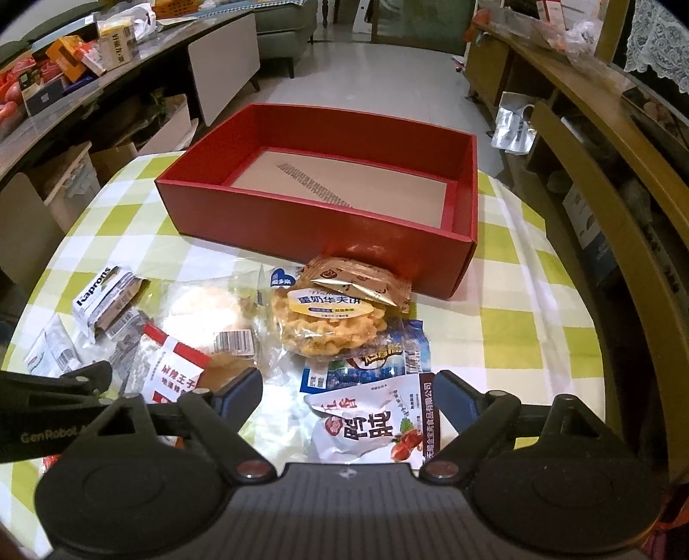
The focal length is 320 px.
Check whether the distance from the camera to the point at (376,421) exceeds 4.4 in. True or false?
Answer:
true
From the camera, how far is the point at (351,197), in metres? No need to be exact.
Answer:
0.33 m
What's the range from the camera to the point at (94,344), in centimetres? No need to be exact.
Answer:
22 cm
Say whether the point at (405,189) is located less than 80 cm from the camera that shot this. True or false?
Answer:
true
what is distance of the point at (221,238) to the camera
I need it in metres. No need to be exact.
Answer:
0.28 m
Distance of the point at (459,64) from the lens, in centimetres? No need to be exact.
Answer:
151 cm
